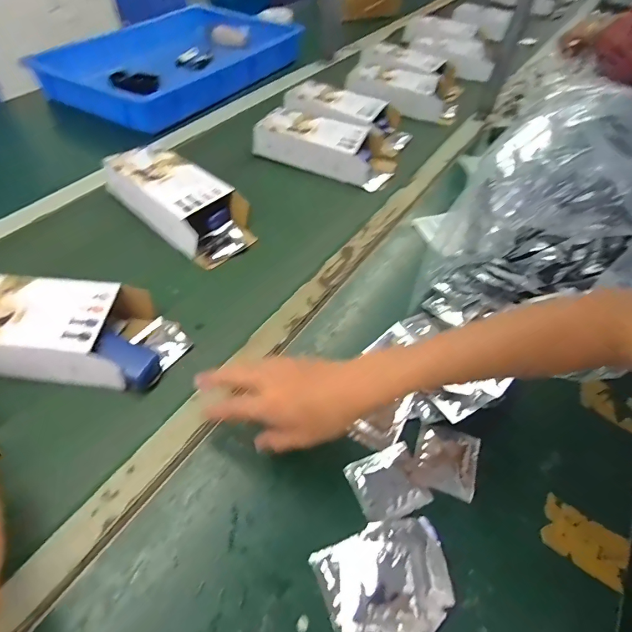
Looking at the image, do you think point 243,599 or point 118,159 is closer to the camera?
point 243,599

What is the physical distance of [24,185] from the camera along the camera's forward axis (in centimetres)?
154.9

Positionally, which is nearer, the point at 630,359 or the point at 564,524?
the point at 630,359

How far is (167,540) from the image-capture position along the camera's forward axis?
0.367 m

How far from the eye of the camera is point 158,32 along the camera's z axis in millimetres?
963

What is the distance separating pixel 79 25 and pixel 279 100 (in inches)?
51.08

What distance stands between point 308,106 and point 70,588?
0.804 metres

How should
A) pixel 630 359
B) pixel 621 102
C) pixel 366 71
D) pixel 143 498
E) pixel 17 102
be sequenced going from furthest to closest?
1. pixel 17 102
2. pixel 366 71
3. pixel 621 102
4. pixel 143 498
5. pixel 630 359

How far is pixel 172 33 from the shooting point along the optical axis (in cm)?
97.5

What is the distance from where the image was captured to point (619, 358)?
1.120 ft

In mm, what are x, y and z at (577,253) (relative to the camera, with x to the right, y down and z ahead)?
(353, -85, 550)

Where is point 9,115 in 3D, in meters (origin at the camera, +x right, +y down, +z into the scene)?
(-1.076, -0.706, 1.431)

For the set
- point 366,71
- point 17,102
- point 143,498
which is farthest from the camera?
point 17,102

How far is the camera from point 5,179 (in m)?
1.505

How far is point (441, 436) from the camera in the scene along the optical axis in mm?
445

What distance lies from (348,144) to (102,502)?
640mm

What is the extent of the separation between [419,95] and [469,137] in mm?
158

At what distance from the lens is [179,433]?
16.36 inches

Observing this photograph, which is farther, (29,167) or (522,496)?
(29,167)

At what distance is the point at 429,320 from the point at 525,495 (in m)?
0.226

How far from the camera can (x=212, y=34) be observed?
3.274 ft

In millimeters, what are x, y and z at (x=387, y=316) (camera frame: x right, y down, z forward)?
(96, 0, 551)

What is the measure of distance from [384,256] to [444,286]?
101 mm
